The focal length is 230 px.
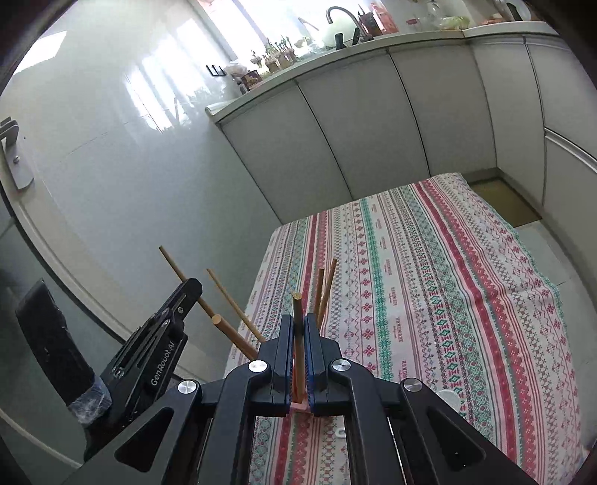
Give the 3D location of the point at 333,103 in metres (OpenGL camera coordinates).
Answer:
(0.137, 0.647, -0.768)

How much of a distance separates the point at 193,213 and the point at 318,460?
720 mm

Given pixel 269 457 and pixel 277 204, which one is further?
pixel 277 204

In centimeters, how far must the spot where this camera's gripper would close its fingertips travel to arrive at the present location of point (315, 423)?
24.0

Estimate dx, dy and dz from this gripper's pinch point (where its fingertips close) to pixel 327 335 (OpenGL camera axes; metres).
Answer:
(0.045, -0.087, -0.242)

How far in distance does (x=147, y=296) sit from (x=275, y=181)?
31.59 inches

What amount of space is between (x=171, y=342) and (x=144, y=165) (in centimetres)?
63.3

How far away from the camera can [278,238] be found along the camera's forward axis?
0.69m

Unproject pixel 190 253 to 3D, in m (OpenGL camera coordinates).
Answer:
(-0.328, 0.026, -0.633)

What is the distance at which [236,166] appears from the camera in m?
0.95

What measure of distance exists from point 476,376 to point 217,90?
1.44 m

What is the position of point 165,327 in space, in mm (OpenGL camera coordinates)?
(-90, -43, -131)

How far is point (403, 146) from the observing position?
841mm

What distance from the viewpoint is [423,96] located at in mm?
660

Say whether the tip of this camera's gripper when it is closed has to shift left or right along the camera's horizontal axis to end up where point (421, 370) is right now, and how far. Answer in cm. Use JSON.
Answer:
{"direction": "right", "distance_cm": 16.5}

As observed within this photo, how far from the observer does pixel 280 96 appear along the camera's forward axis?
0.77m

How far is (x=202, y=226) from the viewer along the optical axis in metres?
0.70

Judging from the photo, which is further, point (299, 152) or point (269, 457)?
point (299, 152)

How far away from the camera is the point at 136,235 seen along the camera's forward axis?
0.47m

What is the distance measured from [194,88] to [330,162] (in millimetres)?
741

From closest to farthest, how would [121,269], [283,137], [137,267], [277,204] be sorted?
1. [121,269]
2. [137,267]
3. [283,137]
4. [277,204]

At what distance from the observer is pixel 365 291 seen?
40.8 cm

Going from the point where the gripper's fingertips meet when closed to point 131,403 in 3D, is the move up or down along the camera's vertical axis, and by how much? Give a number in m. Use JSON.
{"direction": "down", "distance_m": 0.036}

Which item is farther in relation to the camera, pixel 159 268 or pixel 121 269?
pixel 159 268

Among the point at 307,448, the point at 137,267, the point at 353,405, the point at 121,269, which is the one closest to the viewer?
the point at 353,405

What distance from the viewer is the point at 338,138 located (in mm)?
874

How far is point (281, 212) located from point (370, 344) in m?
0.97
